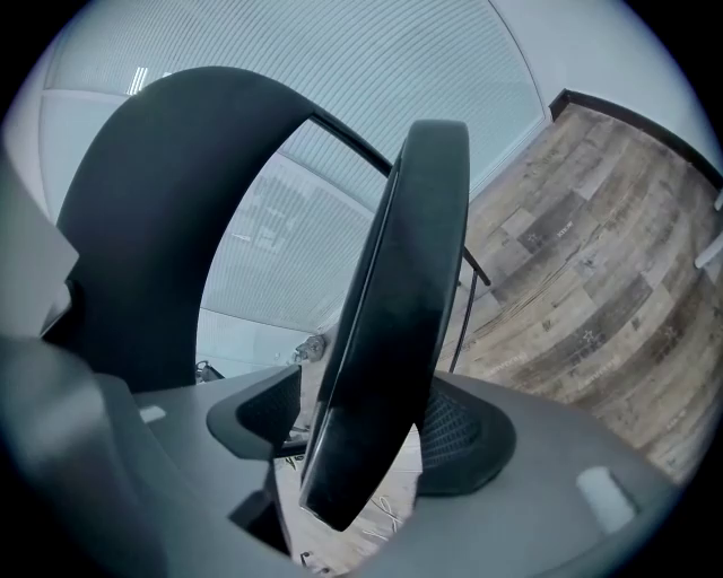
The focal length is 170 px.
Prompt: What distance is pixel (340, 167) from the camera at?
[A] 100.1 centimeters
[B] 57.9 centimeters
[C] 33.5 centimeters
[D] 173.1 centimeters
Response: [B] 57.9 centimeters

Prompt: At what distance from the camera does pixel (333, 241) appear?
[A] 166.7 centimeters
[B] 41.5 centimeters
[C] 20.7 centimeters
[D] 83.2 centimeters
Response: [D] 83.2 centimeters

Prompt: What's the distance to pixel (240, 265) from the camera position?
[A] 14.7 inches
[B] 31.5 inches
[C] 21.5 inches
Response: [B] 31.5 inches

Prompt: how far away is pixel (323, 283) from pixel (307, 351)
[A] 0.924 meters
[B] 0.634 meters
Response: [B] 0.634 meters

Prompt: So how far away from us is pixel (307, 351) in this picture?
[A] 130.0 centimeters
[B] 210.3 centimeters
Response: [A] 130.0 centimeters

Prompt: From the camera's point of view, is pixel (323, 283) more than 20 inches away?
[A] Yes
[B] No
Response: [A] Yes

